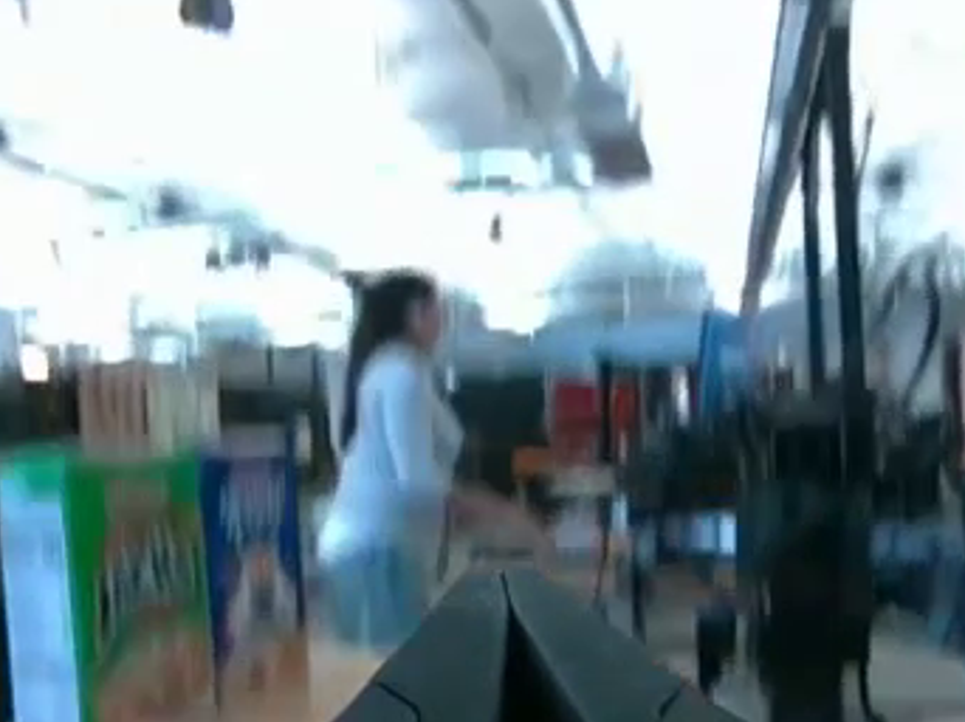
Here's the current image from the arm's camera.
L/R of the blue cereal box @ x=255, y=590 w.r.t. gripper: left
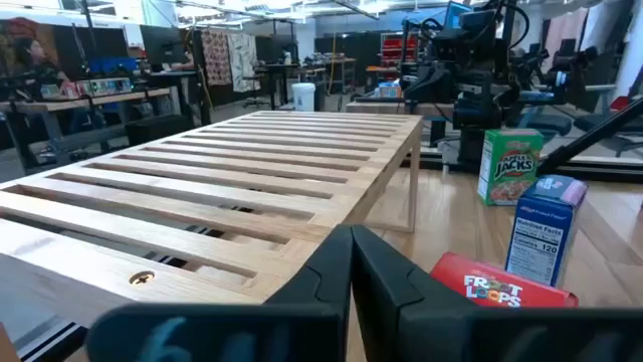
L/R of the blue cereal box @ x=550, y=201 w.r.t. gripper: right
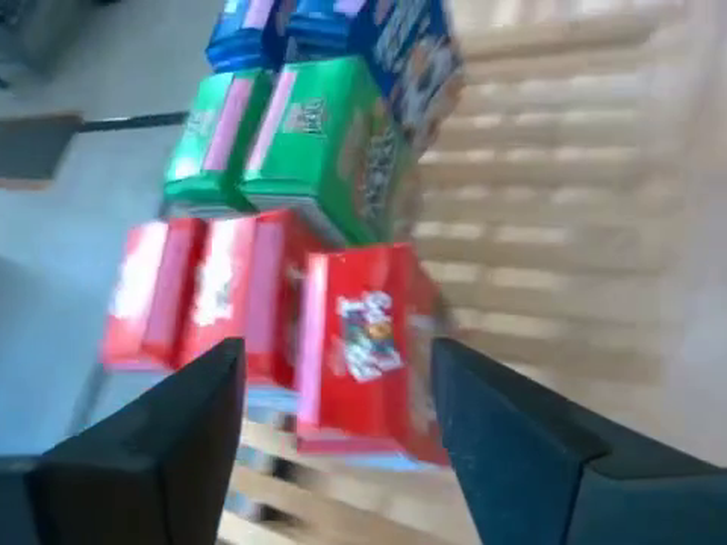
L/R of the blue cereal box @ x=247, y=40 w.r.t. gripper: left
